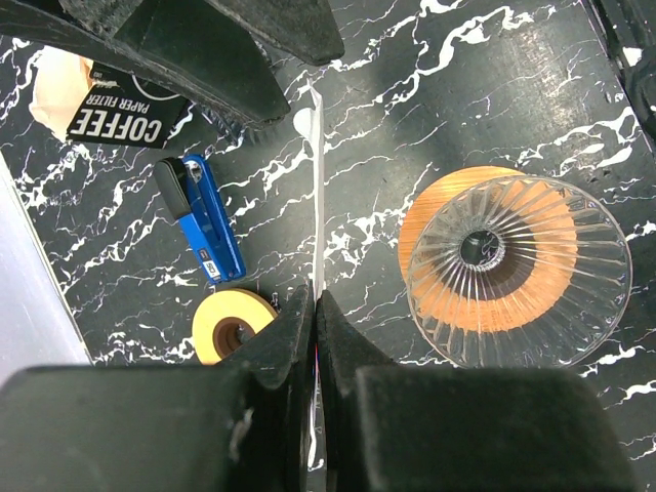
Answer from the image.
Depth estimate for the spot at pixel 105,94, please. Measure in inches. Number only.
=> 14.5
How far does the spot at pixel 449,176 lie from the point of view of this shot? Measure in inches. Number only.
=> 9.4
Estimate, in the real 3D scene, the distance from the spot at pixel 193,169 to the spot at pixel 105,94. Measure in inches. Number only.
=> 4.6
